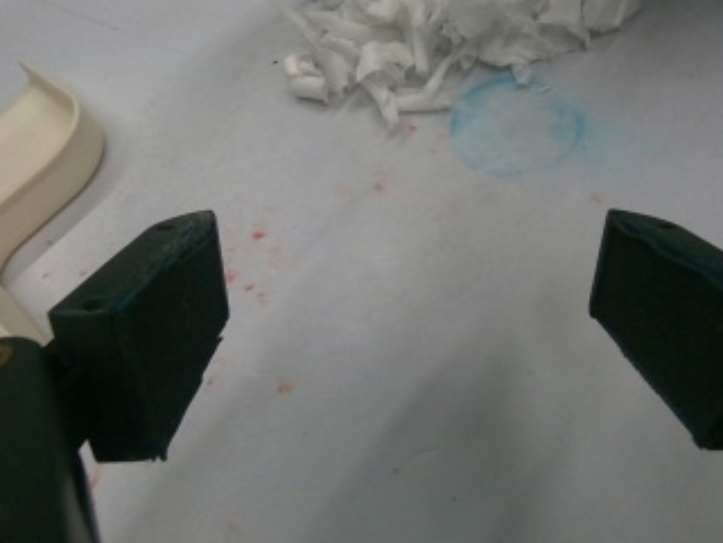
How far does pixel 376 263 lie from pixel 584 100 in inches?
3.63

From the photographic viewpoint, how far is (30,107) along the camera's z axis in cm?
24.9

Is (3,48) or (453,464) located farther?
(3,48)

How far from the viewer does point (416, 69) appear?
19.4 centimetres

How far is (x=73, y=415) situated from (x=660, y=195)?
0.498ft

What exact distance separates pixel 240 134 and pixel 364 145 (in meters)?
0.056

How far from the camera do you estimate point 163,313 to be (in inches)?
3.12

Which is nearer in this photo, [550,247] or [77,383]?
[77,383]

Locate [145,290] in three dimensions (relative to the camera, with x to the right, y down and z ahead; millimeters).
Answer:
(-32, 3, 74)

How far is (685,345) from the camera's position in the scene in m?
0.075

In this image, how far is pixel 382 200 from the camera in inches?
6.52

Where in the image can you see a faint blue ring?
(518, 123)

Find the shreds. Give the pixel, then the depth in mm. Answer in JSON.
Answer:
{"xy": [437, 35], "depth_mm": 202}

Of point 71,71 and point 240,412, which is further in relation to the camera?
point 71,71

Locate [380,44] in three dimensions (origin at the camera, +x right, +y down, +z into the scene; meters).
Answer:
(0.008, -0.097, 0.208)

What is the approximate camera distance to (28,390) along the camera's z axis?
6.2 cm

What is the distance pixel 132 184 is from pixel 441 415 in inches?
6.20

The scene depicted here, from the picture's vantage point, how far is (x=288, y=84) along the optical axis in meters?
0.211

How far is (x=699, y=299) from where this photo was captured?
2.81 inches
